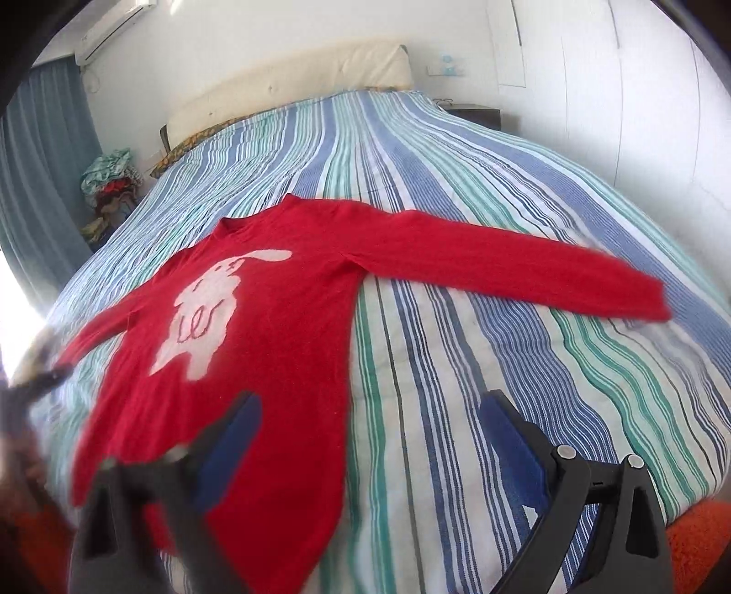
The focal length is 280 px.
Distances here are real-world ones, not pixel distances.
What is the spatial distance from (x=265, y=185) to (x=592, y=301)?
27.76 inches

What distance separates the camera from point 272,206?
475 millimetres

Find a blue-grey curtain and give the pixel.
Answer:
[41,161]

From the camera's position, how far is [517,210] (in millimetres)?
317

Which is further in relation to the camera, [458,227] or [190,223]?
[190,223]

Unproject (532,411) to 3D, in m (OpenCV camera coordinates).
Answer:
(0.105, 0.062, 0.149)

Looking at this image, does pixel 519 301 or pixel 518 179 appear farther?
pixel 518 179

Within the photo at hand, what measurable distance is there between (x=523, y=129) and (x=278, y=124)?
4.936ft

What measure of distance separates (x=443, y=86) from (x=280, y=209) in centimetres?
182.4

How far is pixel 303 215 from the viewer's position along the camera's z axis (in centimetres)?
38.7

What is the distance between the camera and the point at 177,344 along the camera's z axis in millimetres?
263

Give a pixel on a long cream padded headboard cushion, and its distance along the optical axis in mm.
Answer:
(297, 78), 1182 mm

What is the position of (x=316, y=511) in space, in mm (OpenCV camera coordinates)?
(-29, 115, 133)

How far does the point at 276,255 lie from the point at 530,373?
0.309 m

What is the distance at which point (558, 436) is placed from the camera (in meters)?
0.131

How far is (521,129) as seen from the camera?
134.1cm

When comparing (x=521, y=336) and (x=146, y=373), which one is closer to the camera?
(x=521, y=336)

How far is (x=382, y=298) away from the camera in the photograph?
0.825 feet

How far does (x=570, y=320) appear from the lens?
0.645 feet
